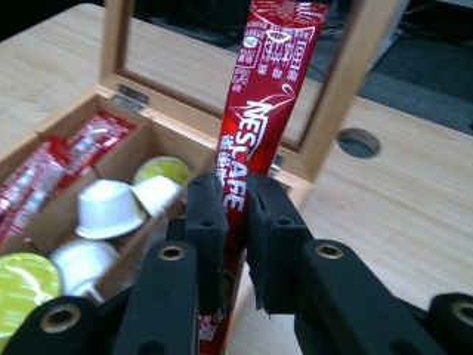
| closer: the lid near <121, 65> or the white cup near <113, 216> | The white cup |
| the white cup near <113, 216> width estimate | 0.045 metres |
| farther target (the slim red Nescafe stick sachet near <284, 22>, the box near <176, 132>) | The box |
